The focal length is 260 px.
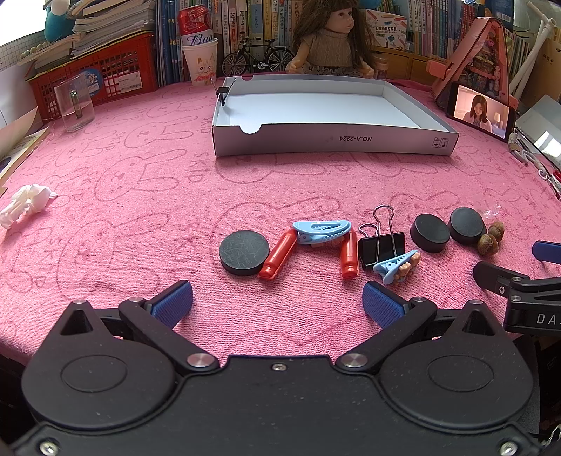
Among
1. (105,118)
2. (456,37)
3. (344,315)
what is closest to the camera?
(344,315)

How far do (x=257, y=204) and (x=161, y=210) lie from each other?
0.08 metres

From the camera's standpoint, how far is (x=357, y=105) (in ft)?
1.27

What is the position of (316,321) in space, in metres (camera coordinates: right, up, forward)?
(0.022, -0.058, 0.143)

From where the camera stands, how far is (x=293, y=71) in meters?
0.43

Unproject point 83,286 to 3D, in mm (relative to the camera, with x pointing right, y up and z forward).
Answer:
(-145, -48, 150)

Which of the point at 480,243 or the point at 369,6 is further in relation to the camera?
the point at 369,6

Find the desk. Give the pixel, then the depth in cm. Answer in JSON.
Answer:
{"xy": [140, 182], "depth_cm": 23.5}

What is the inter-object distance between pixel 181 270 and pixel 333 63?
1.651 feet

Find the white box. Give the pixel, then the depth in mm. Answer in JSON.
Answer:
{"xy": [330, 139], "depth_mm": 259}

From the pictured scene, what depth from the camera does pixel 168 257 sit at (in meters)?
0.17

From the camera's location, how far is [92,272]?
0.521ft

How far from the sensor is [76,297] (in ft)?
0.47

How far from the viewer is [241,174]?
242mm

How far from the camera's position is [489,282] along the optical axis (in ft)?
0.46

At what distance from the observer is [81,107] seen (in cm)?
35.9

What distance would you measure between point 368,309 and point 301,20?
1.707 feet

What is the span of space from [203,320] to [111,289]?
0.242ft

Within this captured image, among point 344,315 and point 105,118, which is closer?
point 344,315
